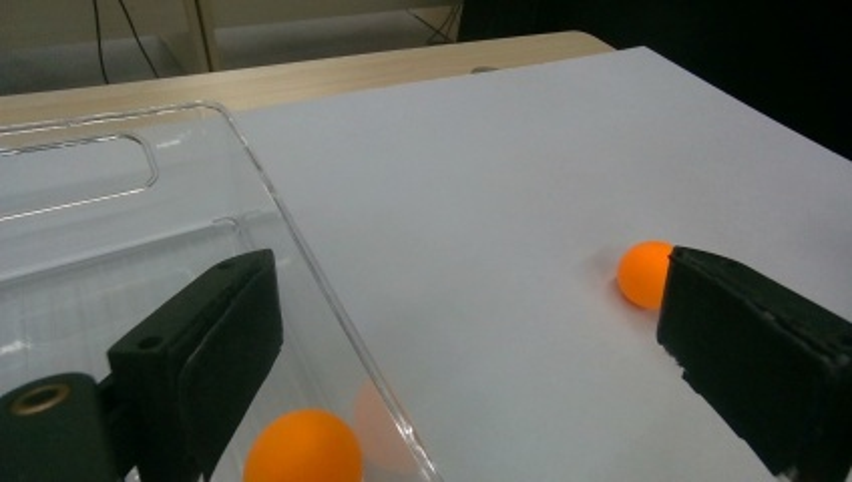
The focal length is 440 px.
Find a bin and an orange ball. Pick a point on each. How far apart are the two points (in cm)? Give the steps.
Bin: at (121, 211), depth ~ 22.8 cm
Orange ball: at (302, 448), depth ~ 14.5 cm
Offset in the image plane ~ 14.6 cm
Depth offset = 22.8 - 14.5 = 8.3 cm
Straight-line distance = sqrt(offset in the image plane**2 + depth offset**2) = sqrt(14.6**2 + 8.3**2) = 16.8 cm
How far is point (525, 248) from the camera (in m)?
0.285
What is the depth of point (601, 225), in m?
0.313
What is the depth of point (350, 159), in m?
0.316
